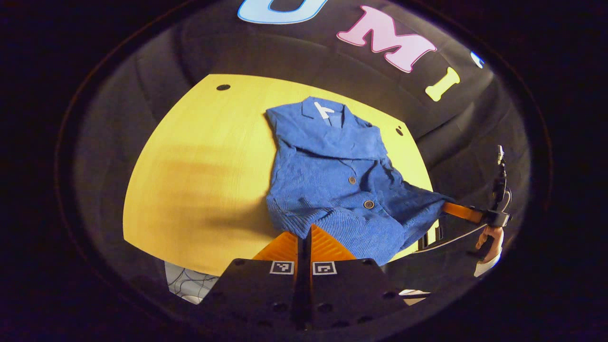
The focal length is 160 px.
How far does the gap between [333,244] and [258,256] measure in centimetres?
5.8

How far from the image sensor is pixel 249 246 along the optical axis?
0.263m

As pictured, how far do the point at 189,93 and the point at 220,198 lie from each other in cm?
51.6

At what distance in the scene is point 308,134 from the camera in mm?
398

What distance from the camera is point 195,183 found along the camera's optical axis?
0.922 feet

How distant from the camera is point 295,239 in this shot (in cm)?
12.0

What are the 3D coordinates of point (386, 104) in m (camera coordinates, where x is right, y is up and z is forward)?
(0.433, 0.422, 0.621)

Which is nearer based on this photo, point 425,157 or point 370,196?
point 370,196

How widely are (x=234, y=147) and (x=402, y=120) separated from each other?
906 mm

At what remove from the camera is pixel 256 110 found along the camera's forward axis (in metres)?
0.430

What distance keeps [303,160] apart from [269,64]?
1.618 ft

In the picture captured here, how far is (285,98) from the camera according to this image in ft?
1.627

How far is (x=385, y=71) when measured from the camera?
1.388 feet

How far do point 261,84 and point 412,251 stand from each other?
878 mm

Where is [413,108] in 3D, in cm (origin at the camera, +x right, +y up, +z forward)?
(60.6, 42.1, 59.4)

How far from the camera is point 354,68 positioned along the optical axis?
0.443m

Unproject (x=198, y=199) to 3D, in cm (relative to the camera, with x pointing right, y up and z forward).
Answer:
(-22.7, -5.8, 27.0)

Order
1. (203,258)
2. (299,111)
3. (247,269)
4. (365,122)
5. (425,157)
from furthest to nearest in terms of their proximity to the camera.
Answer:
(425,157), (365,122), (299,111), (203,258), (247,269)

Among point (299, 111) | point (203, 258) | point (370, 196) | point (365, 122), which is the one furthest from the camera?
point (365, 122)

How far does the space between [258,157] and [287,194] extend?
126 mm

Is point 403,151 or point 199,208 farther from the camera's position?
point 403,151

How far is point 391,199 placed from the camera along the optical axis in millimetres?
371

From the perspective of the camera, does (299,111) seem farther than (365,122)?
No
